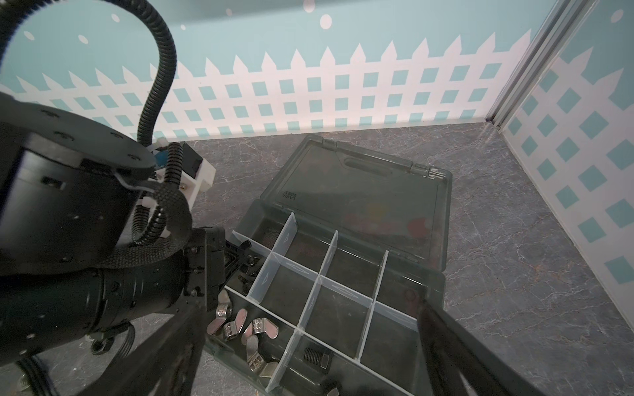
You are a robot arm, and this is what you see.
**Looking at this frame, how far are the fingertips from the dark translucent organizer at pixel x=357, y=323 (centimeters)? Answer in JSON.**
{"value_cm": 24.6}

